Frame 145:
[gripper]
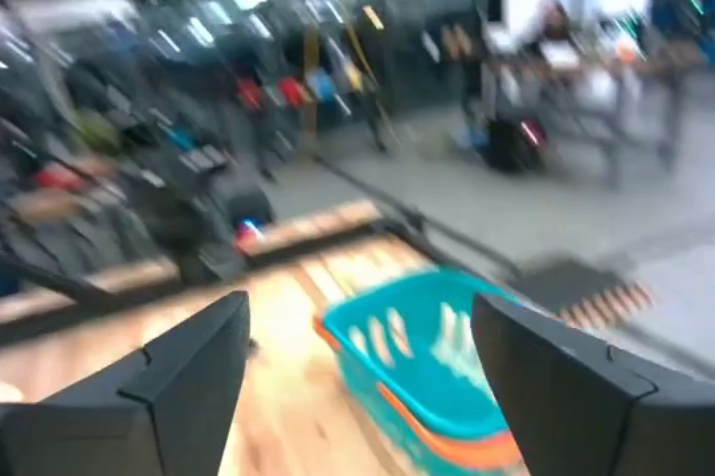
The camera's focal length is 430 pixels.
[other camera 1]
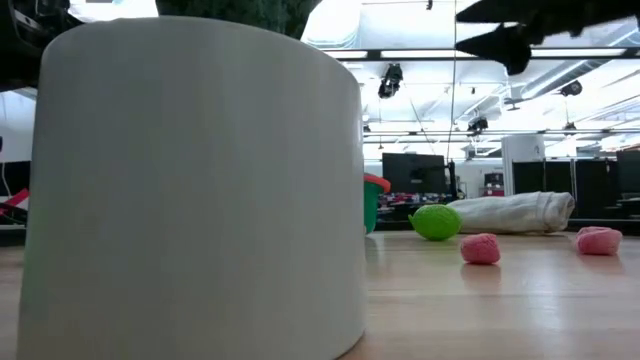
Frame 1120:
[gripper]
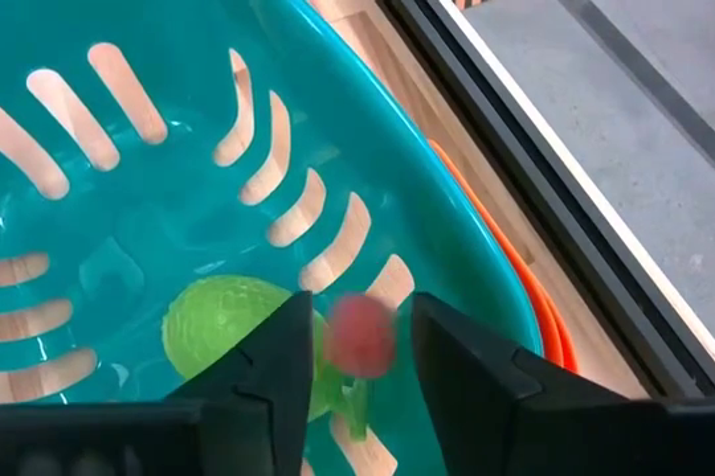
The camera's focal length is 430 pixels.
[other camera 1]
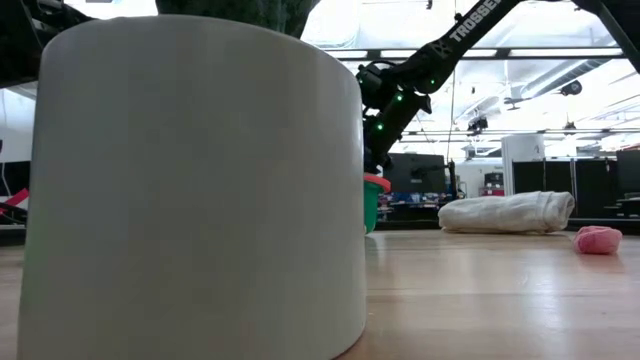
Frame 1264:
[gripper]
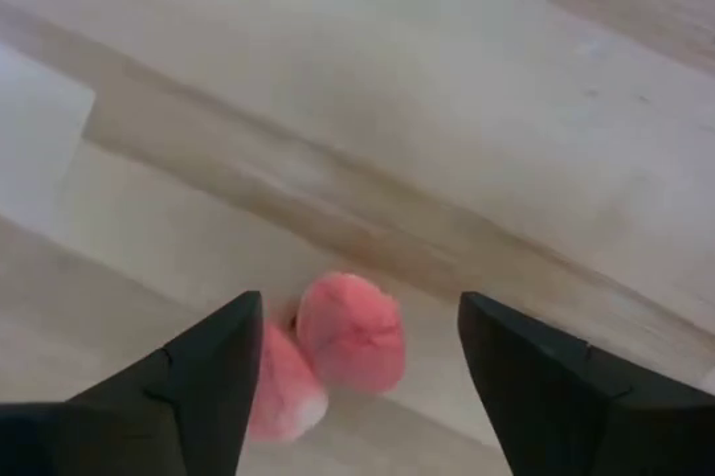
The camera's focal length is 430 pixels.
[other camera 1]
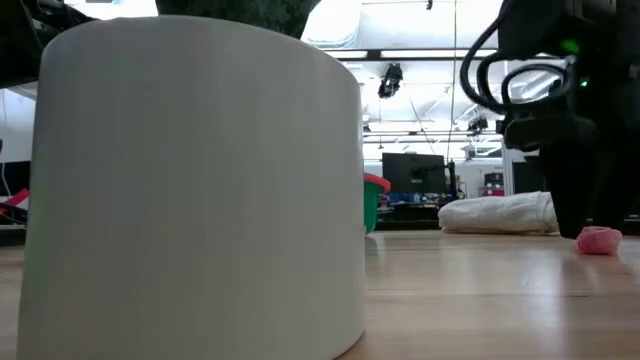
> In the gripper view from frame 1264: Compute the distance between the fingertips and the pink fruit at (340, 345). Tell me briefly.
About 0.012 m straight-line.
